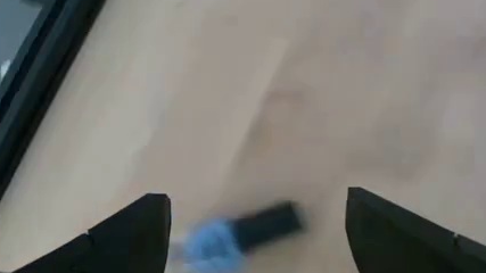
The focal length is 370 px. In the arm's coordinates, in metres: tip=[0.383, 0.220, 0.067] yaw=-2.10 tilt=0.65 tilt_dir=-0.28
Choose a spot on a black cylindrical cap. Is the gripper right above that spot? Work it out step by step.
Black cylindrical cap: at (261, 228)
Going straight down, the gripper lands at: (269, 213)
Gap right in the image ≈ -0.003 m
Gap up in the image ≈ -0.006 m
Image right, in the arm's axes = (cos(yaw), sin(yaw)) = (cos(-2.10), sin(-2.10)) = (-0.505, -0.863)
Image up, in the arm's axes = (-sin(yaw), cos(yaw)) = (0.863, -0.505)
Move = gap right × image right + gap up × image up = -0.003 × (-0.505, -0.863) + (-0.006) × (0.863, -0.505) = (-0.004, 0.006) m
Goal = tip + move = (0.383, 0.220) + (-0.004, 0.006) = (0.379, 0.226) m
Distance to move = √((-0.004)² + 0.006²) = 0.007 m
Lined up (within 0.02 m)? 0.007 < 0.02, so yes
